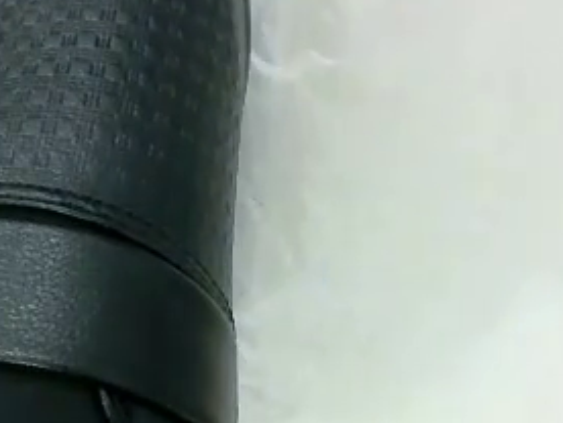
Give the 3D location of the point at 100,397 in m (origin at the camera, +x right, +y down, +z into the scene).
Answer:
(-0.024, 0.024, 0.093)

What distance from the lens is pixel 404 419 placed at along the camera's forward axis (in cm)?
26.0

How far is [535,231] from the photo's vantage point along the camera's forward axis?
274 millimetres

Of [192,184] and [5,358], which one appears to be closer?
[5,358]

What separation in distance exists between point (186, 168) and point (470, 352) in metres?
0.184

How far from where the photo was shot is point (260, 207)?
8.37 inches

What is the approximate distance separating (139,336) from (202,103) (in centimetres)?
4.3

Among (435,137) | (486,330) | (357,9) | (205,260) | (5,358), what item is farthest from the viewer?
(486,330)

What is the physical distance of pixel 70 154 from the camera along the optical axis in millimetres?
105

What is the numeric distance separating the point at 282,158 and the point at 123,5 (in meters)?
0.102

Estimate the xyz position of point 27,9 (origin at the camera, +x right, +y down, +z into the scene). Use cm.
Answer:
(-3.9, -3.3, 10.9)

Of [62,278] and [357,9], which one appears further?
[357,9]

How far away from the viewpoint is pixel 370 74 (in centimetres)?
21.8

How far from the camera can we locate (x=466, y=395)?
0.275m

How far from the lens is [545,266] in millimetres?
282

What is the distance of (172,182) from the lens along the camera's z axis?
114 millimetres

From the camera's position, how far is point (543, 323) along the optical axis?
0.291 m

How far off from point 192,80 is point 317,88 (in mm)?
94

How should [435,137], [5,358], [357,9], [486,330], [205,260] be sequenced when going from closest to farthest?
[5,358]
[205,260]
[357,9]
[435,137]
[486,330]

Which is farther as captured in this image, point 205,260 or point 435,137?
point 435,137

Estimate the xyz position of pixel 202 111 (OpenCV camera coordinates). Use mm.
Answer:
(-13, -17, 124)

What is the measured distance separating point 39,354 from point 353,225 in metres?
0.148

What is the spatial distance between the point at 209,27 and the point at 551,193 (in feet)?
0.618
